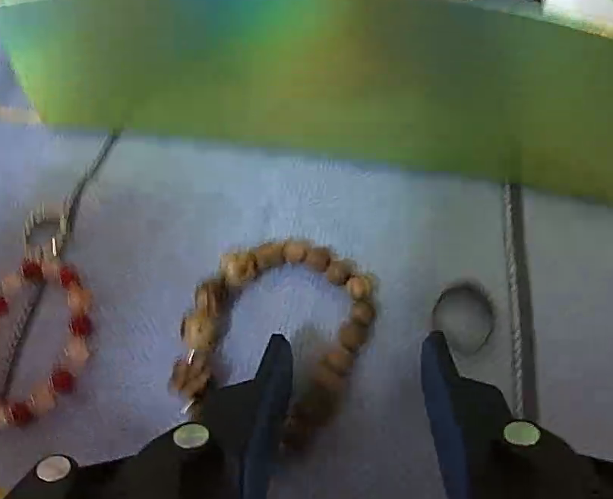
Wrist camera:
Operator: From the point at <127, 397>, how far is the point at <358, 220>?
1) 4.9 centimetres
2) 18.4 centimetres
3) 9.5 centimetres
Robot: 3) 9.5 centimetres
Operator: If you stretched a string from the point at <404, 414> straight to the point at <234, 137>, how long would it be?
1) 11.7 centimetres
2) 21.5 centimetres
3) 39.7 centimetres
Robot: 1) 11.7 centimetres
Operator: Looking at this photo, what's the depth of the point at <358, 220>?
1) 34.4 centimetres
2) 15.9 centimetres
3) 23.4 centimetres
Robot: 2) 15.9 centimetres
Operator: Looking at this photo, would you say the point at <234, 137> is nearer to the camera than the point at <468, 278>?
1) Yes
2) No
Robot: 2) No
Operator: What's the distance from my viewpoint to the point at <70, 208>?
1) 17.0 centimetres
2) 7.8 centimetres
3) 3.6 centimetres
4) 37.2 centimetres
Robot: 1) 17.0 centimetres
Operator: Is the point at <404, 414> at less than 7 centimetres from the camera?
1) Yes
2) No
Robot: 2) No
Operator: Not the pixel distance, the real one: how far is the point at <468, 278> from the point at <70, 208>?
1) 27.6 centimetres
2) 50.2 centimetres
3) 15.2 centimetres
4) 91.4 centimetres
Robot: 3) 15.2 centimetres
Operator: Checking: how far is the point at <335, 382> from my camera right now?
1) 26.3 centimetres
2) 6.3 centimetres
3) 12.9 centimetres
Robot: 3) 12.9 centimetres
